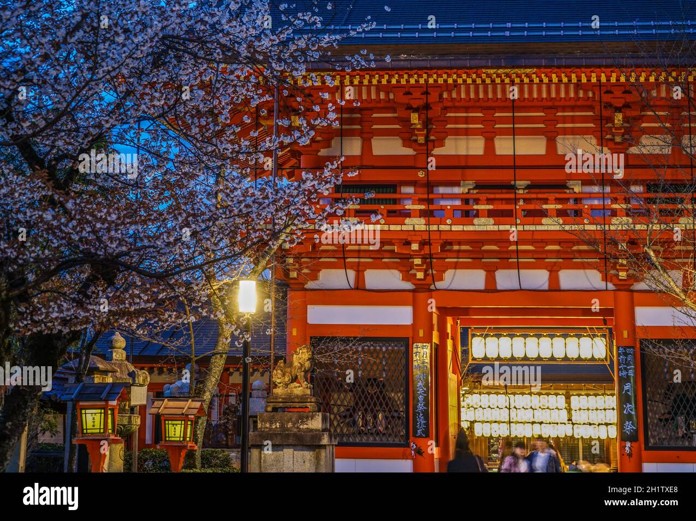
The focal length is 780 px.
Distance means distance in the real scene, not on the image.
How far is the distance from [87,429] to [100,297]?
8.62ft

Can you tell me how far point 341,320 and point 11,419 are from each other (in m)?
8.94

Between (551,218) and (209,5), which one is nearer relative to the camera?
(209,5)

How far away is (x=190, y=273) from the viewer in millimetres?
11531

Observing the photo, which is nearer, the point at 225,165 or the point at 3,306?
the point at 3,306

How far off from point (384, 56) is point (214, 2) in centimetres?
560

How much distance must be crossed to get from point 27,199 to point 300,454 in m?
5.82

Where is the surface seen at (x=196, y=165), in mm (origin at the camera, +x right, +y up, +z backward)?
(-2325, 1451, -11945)

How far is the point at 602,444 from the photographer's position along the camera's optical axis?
28580 millimetres

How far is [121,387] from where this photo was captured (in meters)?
11.4

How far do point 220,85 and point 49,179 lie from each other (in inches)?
209

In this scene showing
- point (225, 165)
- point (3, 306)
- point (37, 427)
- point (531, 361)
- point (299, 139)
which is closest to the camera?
point (3, 306)

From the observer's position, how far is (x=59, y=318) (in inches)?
381

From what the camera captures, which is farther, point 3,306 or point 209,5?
point 209,5

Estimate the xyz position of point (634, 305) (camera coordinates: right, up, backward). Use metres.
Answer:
(6.20, -0.97, -16.82)

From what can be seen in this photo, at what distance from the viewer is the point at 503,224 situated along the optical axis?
1632 cm

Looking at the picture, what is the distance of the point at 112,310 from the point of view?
946 centimetres

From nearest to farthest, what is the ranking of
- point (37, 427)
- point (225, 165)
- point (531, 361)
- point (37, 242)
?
point (37, 242) < point (225, 165) < point (37, 427) < point (531, 361)

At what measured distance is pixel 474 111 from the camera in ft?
56.4

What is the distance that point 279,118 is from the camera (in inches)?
647

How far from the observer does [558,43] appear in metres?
16.3

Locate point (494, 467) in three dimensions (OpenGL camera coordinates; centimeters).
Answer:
(487, -691, -2592)
